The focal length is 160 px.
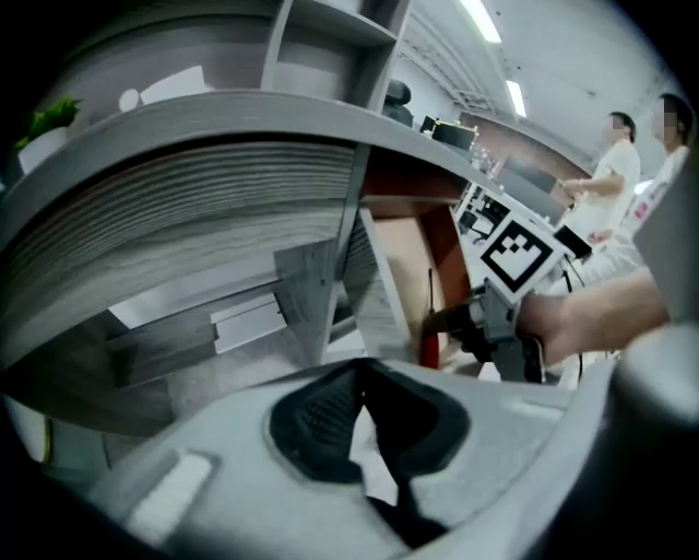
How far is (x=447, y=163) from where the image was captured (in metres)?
0.083

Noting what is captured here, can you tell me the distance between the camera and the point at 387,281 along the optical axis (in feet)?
0.452

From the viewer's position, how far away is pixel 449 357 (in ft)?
0.773

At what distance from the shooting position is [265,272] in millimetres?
504

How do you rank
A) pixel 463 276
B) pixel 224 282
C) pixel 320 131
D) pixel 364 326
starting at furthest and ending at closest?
pixel 224 282, pixel 463 276, pixel 364 326, pixel 320 131

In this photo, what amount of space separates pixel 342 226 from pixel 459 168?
10.1 cm

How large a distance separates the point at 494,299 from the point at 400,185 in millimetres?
137

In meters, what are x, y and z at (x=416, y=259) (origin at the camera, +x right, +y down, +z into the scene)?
(0.098, -0.030, 0.253)

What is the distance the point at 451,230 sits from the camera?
24.3 cm

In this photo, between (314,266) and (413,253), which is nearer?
(314,266)

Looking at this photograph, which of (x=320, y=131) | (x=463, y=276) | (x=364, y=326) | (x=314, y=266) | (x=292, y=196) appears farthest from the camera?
(x=463, y=276)

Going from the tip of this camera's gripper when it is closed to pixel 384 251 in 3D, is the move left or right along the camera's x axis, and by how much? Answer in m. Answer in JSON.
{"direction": "right", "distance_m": 0.032}

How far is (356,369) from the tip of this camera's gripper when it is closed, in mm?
17

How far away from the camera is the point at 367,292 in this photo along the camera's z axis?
16.0cm

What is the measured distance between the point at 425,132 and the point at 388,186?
2841mm

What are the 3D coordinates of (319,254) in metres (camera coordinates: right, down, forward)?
(-0.042, -0.029, 0.190)

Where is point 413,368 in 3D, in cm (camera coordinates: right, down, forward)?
(3.5, 5.4, 8.9)

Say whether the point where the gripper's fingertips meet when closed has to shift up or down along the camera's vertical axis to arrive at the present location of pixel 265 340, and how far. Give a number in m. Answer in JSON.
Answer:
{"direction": "down", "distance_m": 0.162}

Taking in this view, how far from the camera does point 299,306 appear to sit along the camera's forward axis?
350 millimetres

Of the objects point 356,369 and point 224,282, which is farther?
point 224,282

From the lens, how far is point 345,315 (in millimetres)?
313

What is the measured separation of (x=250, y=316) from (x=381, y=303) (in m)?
0.417

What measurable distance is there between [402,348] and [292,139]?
0.173 metres

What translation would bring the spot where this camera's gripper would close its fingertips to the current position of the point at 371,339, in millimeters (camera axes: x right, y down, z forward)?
(11, 16, 70)

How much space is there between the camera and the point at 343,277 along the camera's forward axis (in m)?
0.189

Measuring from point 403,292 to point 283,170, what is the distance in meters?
0.198
